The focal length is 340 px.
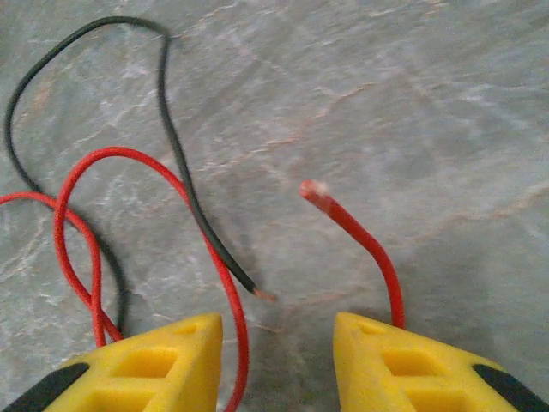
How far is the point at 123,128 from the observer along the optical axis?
5.89 inches

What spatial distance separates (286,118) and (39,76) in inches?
6.14

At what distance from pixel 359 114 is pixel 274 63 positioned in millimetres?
40

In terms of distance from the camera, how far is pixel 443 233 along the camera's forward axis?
0.092 meters

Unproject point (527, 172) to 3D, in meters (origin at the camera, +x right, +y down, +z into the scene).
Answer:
(0.066, -0.008, 0.087)

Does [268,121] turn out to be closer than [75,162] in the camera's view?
Yes

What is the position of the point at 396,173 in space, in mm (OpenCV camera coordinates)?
(35, -9, 100)

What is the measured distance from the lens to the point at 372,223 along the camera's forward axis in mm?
100

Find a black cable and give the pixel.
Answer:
(174, 144)

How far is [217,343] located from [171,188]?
67 millimetres

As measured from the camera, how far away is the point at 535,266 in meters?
0.083

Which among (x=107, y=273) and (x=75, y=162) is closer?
(x=107, y=273)

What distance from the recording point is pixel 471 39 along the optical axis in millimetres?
100

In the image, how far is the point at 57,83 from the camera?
176mm

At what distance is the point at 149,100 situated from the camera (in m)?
0.147

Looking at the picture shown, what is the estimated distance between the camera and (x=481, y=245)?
3.46 inches

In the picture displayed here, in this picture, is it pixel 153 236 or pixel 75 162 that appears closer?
pixel 153 236

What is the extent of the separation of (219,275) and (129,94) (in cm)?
9.6

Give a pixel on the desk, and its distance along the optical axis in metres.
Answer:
(446,103), 0.099 metres
